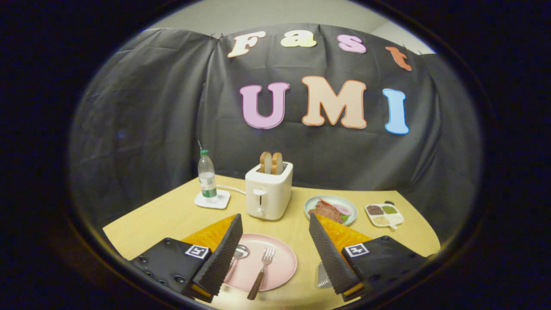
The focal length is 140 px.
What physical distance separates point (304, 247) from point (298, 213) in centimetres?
17.1

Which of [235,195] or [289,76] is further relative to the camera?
[289,76]

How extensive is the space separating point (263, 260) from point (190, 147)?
0.886m

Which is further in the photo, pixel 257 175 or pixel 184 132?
pixel 184 132

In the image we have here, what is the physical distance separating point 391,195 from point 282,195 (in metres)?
0.600

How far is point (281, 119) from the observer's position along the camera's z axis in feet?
2.324

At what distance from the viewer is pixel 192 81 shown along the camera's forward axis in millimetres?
688

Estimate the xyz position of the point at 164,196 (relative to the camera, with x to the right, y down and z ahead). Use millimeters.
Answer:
(-520, 191, 464)

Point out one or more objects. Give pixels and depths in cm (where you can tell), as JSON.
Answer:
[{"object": "metal spoon", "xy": [239, 253], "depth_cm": 26.1}, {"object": "wire cutlery holder", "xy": [323, 275]}, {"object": "wooden counter", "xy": [163, 215]}, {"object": "wooden-handled metal fork", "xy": [261, 272]}, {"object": "round pink plate", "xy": [282, 269]}]

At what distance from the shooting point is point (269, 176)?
417 mm

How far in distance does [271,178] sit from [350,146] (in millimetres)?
480

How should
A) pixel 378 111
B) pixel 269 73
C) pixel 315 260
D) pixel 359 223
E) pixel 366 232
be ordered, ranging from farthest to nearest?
pixel 269 73 > pixel 378 111 > pixel 359 223 > pixel 366 232 > pixel 315 260

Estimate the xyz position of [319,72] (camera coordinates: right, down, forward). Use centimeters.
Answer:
(21.7, -54.3, 59.0)

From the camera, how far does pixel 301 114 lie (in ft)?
2.224

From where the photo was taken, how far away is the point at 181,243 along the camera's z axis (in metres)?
0.061

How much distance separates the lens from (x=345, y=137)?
65.0 cm

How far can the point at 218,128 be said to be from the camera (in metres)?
0.804

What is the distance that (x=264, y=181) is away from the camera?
1.282 feet
